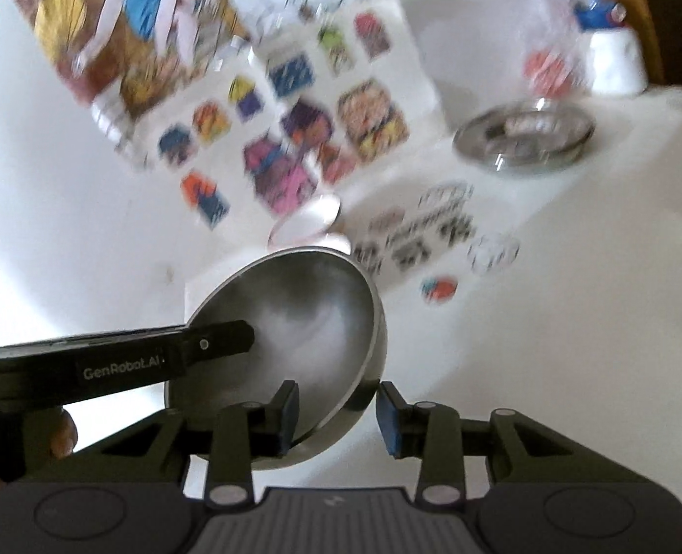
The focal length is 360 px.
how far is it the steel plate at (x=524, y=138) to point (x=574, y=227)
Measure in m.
0.163
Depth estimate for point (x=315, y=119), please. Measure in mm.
439
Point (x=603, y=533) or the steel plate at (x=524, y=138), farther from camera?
steel plate at (x=524, y=138)
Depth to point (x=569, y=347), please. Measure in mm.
193
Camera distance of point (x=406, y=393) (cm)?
23.1
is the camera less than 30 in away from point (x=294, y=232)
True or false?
true
